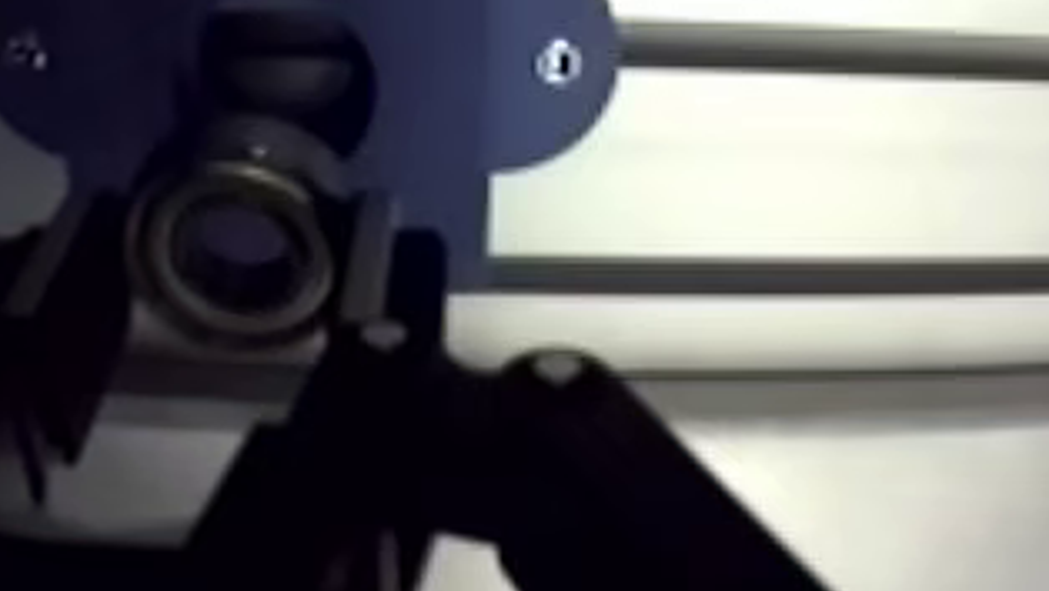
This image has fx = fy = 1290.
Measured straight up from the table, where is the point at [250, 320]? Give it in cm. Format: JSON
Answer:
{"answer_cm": 6.8}
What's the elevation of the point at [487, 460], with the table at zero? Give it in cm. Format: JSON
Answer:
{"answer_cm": 11.8}
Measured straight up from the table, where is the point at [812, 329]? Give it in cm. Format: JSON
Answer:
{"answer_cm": 0.0}
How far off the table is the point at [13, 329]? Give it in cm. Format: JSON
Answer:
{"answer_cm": 10.7}
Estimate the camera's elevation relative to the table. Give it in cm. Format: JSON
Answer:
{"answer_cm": 21.8}
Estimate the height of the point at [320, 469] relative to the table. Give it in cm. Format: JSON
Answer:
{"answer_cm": 13.3}
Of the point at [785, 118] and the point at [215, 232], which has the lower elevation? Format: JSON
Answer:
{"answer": "point at [785, 118]"}
